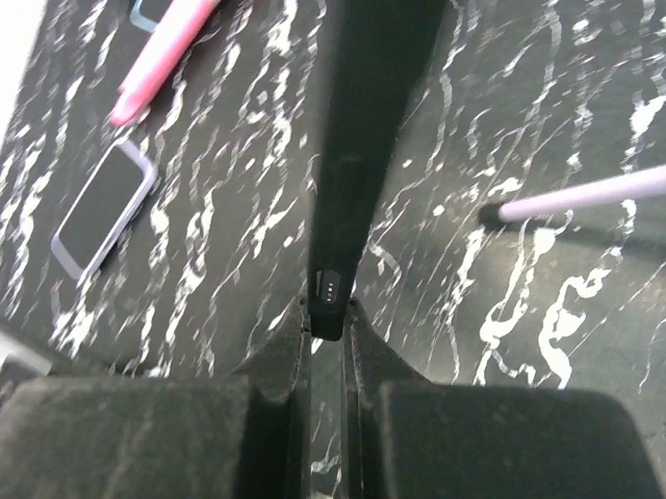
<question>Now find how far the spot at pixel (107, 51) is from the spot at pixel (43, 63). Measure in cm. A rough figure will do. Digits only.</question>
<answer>12</answer>
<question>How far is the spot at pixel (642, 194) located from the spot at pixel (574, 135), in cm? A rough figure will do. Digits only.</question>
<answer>13</answer>
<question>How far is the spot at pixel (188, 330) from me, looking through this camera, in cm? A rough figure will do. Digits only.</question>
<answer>40</answer>
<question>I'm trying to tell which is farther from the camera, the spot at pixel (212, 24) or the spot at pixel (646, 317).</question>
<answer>spot at pixel (212, 24)</answer>
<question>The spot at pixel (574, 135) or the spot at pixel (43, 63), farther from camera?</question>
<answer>spot at pixel (43, 63)</answer>
